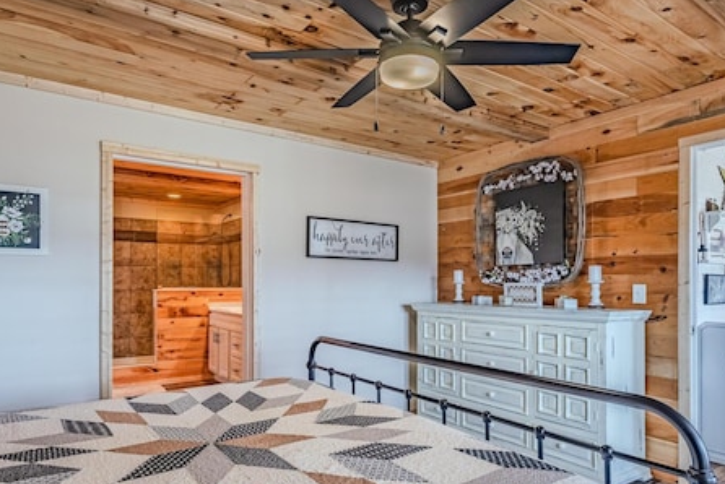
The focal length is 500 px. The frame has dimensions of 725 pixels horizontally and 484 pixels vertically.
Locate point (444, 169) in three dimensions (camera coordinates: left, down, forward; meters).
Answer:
(-0.75, -0.66, 4.72)

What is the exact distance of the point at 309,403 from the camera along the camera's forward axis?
80.0 inches

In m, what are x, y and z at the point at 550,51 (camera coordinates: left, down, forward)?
(-0.67, -0.68, 1.88)

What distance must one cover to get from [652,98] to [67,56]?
11.0 ft

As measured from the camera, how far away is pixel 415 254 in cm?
457

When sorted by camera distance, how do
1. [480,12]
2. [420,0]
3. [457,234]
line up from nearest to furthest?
[480,12] < [420,0] < [457,234]

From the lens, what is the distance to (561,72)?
2.84 metres

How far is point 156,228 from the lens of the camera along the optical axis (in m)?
7.07

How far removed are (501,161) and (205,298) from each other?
13.0 ft

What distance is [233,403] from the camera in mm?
2030

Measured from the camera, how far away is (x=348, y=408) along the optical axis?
6.44 feet

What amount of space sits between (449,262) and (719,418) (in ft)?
7.49

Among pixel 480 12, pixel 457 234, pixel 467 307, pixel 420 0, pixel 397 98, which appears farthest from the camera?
pixel 457 234

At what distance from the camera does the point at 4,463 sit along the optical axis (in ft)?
4.42

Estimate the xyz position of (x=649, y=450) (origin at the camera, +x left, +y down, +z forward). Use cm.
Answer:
(-182, 133, 313)

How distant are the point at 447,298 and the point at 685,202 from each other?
6.77 ft

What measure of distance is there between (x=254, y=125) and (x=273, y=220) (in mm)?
689

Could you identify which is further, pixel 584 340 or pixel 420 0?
pixel 584 340

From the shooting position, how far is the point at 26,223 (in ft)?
9.27

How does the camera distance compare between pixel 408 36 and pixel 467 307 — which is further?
pixel 467 307

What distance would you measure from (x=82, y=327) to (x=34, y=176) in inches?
35.6

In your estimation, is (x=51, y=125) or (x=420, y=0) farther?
(x=51, y=125)

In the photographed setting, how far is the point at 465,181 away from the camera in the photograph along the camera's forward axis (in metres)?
4.51
